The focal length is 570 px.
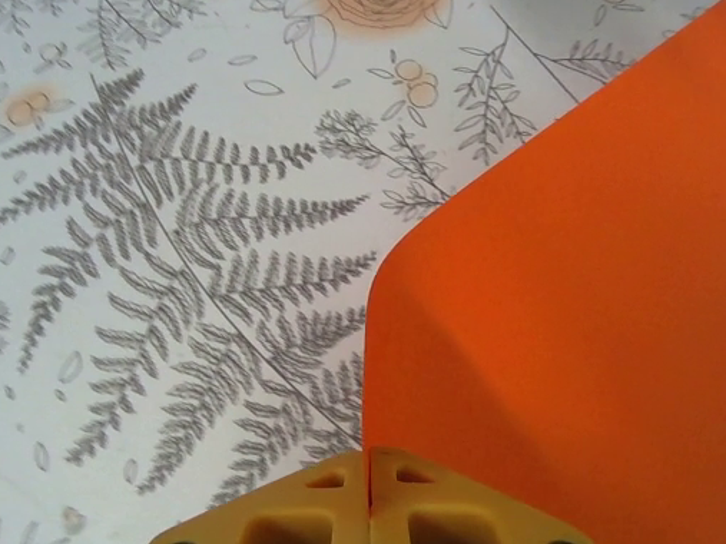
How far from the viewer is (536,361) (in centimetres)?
13.5

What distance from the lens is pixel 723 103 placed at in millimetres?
157

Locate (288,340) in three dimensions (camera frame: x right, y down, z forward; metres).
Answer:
(-0.019, 0.018, 0.148)

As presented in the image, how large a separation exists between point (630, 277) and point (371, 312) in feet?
0.216

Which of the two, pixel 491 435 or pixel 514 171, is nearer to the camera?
pixel 491 435

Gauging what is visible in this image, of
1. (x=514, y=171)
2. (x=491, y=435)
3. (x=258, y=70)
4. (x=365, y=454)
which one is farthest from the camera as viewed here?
(x=258, y=70)

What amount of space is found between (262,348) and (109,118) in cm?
9.1

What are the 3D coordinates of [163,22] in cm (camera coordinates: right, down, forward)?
(-6.7, -8.4, 19.0)

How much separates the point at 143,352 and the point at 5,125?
0.300ft

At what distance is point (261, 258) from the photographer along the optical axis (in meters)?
0.157

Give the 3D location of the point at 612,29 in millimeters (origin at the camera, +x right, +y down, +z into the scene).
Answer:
(81, -79, 183)

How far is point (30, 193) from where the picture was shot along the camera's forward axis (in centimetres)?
16.7

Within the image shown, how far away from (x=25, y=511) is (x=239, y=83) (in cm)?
13.3

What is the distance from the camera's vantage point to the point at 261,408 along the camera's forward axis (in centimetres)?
14.2

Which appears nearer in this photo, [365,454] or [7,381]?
[365,454]

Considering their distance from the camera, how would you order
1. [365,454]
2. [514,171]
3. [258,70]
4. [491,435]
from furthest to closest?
[258,70] → [514,171] → [491,435] → [365,454]

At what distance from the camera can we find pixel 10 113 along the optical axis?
17.8 cm

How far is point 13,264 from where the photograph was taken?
0.521 ft

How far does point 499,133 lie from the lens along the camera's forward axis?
0.169 metres

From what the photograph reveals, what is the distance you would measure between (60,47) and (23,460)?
0.132m

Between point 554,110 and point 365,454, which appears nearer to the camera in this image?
point 365,454

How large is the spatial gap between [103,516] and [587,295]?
0.424ft

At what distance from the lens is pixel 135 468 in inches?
5.42
